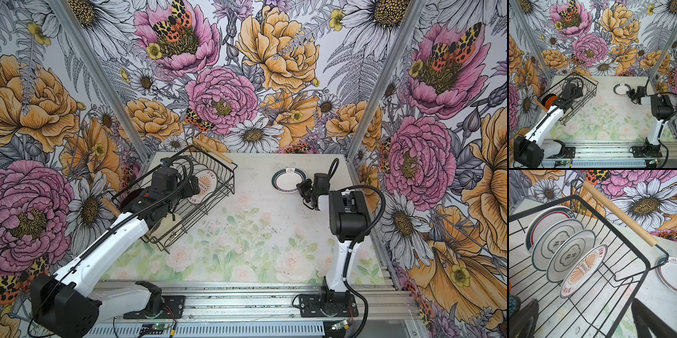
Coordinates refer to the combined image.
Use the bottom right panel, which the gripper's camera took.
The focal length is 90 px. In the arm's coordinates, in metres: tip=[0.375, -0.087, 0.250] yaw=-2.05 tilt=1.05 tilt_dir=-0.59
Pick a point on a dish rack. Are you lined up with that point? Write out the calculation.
Dish rack: pixel (618, 213)
Spot straight below the gripper: (569, 312)
Offset right in the picture ≈ 0.098 m
Offset up in the picture ≈ 0.201 m
Picture right, in the arm's axes = (cos(yaw), sin(yaw)) = (cos(-2.05), sin(-2.05)) = (-0.461, -0.887)
Picture up, in the arm's axes = (-sin(yaw), cos(yaw)) = (0.887, -0.461)
Move = offset right · picture right + offset up · picture up = 0.098 · (-0.461, -0.887) + 0.201 · (0.887, -0.461) = (0.133, -0.180) m
New position = tip + move = (0.375, -0.087) + (0.133, -0.180) = (0.508, -0.267) m
Length of the move = √(0.133² + (-0.180)²) = 0.224 m
Lined up (within 0.02 m)? 0.224 ≥ 0.02, so no
